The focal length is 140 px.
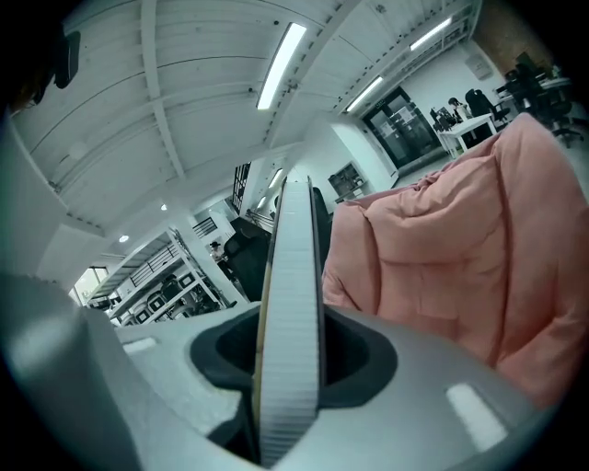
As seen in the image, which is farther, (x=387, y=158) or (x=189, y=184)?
(x=387, y=158)

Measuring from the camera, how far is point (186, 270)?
1.747m

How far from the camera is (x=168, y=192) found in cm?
199.5

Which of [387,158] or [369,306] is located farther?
[387,158]

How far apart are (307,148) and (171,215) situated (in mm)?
3791

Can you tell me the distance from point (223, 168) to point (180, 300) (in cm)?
257.2

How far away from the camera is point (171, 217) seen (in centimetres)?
198.9

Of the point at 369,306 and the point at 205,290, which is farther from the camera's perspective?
the point at 205,290

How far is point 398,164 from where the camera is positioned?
3.965 meters

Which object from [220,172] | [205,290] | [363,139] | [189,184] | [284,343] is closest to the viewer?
[284,343]

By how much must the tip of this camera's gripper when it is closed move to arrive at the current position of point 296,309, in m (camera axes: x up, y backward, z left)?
(0.011, 0.033, -0.008)

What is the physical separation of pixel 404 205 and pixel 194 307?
74.42 inches

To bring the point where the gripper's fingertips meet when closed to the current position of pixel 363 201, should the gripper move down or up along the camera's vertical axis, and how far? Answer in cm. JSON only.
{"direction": "up", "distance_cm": 17.1}

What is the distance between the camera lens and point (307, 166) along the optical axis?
4.038 meters

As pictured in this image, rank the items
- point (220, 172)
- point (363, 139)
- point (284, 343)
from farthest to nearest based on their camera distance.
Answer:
1. point (363, 139)
2. point (220, 172)
3. point (284, 343)

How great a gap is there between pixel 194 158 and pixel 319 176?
3245 millimetres

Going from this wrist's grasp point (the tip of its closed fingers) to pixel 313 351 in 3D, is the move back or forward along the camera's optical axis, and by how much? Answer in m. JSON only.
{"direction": "back", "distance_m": 0.049}

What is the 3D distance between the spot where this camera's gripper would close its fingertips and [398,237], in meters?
0.359

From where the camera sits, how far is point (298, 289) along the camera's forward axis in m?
0.081

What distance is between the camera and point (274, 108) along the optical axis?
2122 mm

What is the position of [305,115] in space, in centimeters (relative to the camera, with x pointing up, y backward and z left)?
(295.3, -277.8, -24.2)

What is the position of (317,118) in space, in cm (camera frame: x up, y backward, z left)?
(304.9, -294.9, -56.7)

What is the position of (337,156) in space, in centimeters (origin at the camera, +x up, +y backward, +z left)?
(204.3, -324.2, -109.3)

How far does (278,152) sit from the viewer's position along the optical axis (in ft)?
11.514

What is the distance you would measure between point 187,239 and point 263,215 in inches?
154.41

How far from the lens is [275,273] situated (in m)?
0.087

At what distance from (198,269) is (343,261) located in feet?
7.909
